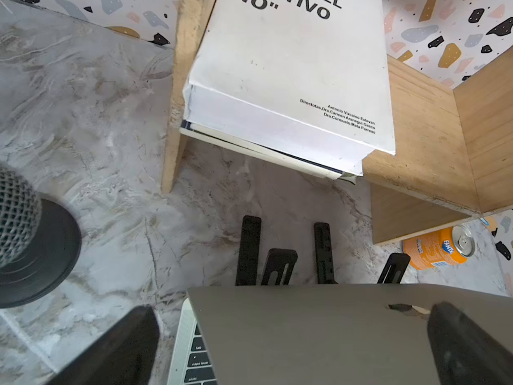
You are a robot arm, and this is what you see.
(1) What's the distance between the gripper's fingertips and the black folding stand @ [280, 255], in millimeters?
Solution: 174 millimetres
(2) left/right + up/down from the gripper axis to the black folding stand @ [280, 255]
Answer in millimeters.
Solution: 14 millimetres to the left, 106 millimetres down
